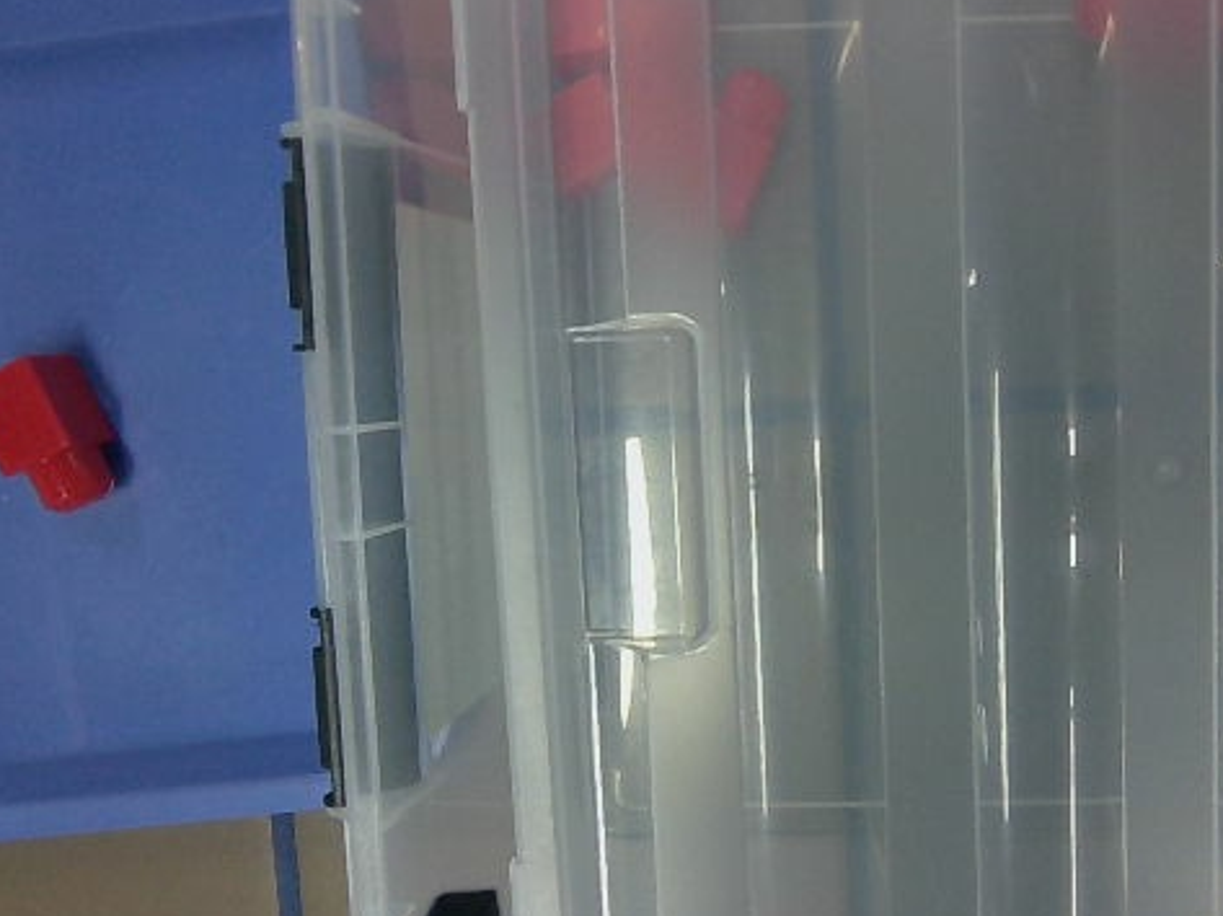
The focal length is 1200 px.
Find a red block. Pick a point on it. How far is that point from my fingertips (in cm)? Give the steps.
Where the fingertips would meet: at (860, 911), depth ≈ 16.0 cm
Red block: at (40, 417), depth ≈ 44.8 cm
Forward = object depth - fingertip depth = 44.8 - 16.0 = 28.8 cm
Right of the fingertips ≈ -28.5 cm
Down from the fingertips ≈ -8.1 cm
Total distance = sqrt(forward^2 + right^2 + down^2) = sqrt(28.8^2 + (-28.5)^2 + (-8.1)^2) = 41.3 cm
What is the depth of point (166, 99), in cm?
46.1
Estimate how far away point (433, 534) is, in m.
0.345
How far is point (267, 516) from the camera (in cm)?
47.8
